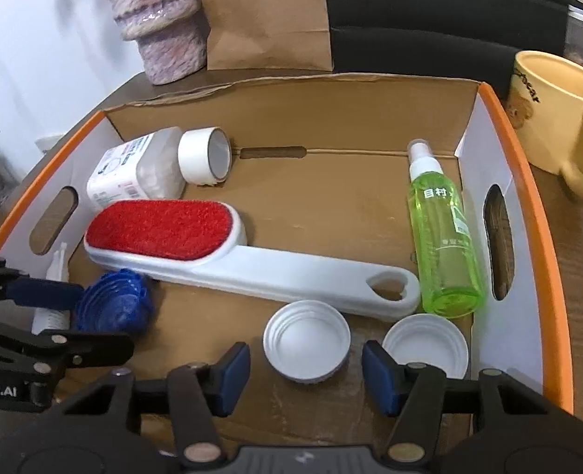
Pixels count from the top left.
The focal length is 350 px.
Question: Which one is more in the foreground, the yellow mug located at (566,120) or the white cap located at (306,342)?
Answer: white cap

Question: How far away from the viewer does the purple vase located at (156,12) sit, in cm? A rough figure will do. Just the number.
Answer: 39

Question: So how far away from us is the surface at (387,345) in this picture, in cm? A rough figure will do. Just the number.
Answer: 15

Question: Tell me whether the surface at (395,320) is closer to the camera than the surface at (556,265).
Answer: nope

Question: The surface at (472,53) is it farther from camera than the green spray bottle located at (443,241)?
Answer: yep

Question: distance from camera to the surface at (274,334), in cm? A rough figure will do. Just the number.
Answer: 15

